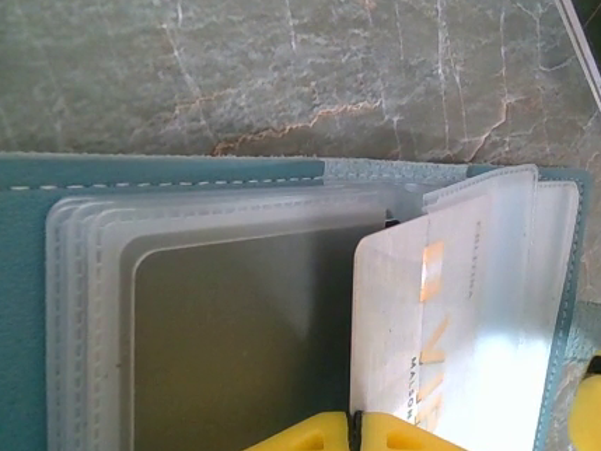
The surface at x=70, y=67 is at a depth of 0.078 m.
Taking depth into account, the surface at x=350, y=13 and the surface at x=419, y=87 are 0.023 m apart.
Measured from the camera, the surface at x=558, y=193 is 0.144 m away.
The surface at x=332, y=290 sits 0.100 m from the camera.
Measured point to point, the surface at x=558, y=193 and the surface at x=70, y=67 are 0.122 m apart.
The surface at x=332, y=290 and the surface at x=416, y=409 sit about 0.034 m from each other.
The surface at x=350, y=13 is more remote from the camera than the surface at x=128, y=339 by 0.022 m.
